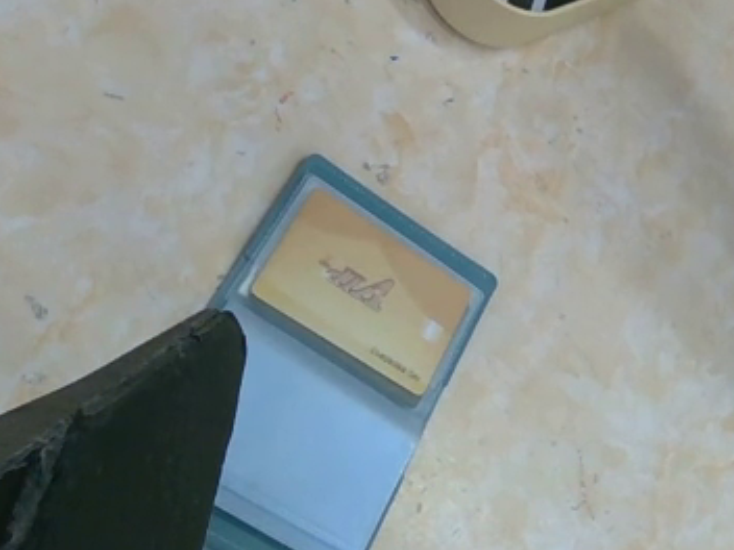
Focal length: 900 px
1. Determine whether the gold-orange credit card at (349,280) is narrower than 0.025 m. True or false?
False
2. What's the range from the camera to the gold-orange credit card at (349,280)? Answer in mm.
381 mm
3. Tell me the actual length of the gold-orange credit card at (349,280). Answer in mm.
86 mm
